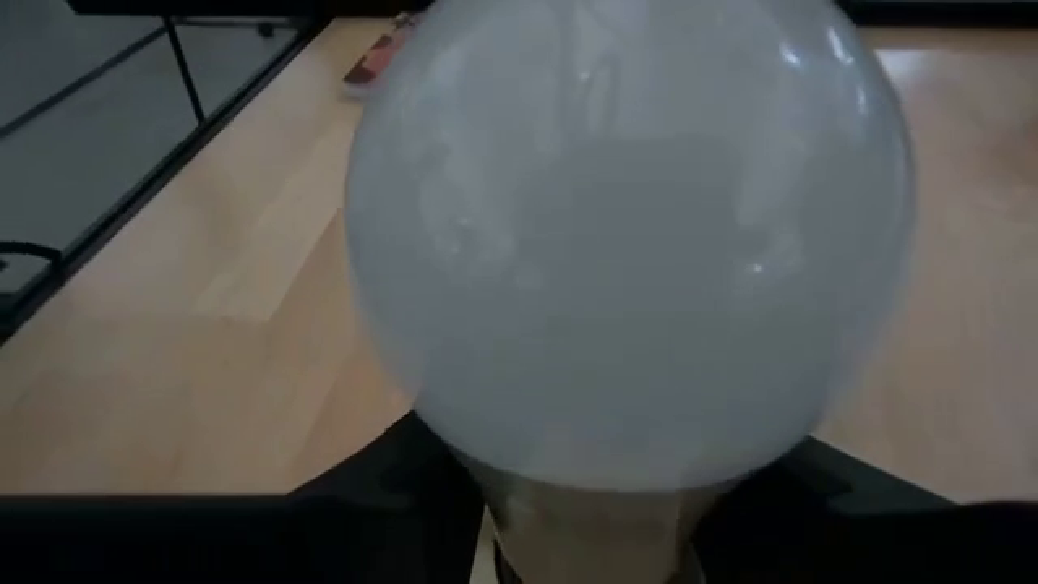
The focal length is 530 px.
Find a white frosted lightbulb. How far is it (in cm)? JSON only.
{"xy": [633, 203], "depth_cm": 5.1}
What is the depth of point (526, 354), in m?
0.053
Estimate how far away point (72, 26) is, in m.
2.652
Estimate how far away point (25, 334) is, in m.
0.243
